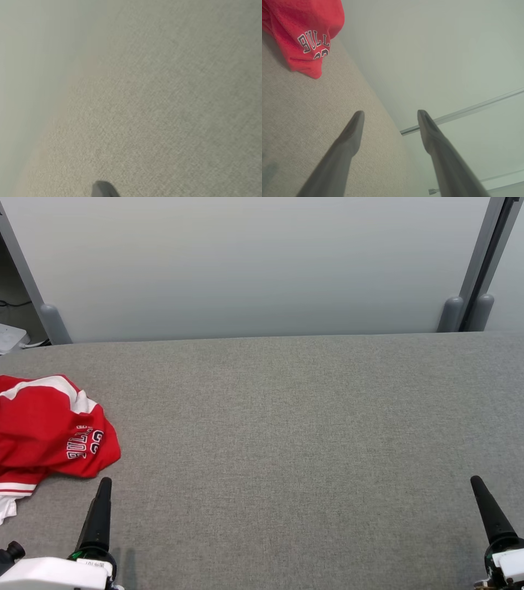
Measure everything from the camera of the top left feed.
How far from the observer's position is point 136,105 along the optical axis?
25.0 cm

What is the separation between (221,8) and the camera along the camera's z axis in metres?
0.219

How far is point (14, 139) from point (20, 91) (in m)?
0.141

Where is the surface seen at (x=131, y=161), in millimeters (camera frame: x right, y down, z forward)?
(1, 44, 228)

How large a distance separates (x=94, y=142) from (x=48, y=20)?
1.553 feet

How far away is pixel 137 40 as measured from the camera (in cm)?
28.8

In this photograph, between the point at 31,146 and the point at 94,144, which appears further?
the point at 31,146

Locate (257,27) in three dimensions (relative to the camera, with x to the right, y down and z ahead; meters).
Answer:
(0.060, -0.034, 0.192)

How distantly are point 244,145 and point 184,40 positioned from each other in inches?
3.64

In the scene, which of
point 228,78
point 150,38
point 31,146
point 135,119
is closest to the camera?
point 228,78

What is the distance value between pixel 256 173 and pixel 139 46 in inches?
6.04

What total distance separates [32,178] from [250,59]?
0.988 feet

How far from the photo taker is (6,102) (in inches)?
28.42

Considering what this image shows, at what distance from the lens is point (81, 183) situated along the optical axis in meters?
0.270

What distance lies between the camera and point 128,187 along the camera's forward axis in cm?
21.9

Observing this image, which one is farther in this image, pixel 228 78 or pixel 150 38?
pixel 150 38

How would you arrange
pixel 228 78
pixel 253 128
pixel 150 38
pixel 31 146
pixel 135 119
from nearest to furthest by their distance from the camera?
pixel 253 128 → pixel 228 78 → pixel 135 119 → pixel 150 38 → pixel 31 146

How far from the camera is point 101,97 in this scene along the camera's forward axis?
0.305m

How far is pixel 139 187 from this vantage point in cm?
21.0

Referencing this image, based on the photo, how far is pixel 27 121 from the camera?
76.4 centimetres

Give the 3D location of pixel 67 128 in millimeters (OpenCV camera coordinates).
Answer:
(-68, 31, 346)

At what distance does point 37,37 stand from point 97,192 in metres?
0.639

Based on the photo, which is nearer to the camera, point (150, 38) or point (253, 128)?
point (253, 128)
